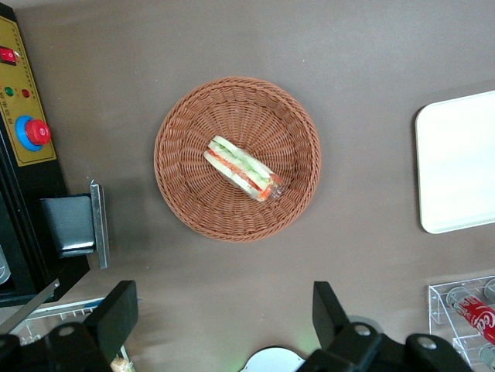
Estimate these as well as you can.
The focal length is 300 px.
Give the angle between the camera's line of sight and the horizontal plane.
75 deg.

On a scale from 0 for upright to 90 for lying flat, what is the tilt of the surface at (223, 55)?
90 deg.

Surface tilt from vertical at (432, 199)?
90 deg.

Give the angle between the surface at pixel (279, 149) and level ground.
3 deg.

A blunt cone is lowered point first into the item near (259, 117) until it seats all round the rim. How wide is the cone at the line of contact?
27.4cm.

